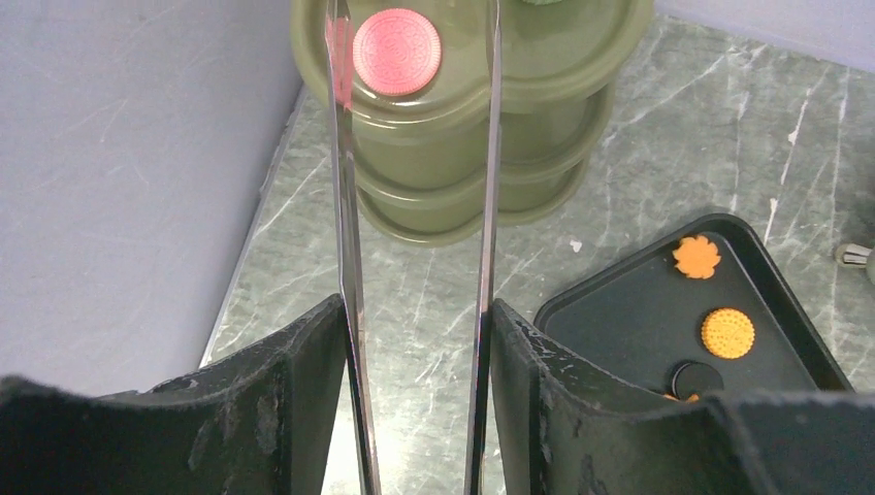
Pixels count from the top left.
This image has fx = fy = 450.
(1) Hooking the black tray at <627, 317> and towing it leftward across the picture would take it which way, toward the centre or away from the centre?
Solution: toward the centre
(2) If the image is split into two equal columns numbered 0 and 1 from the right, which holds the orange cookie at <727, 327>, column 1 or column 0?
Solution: column 0
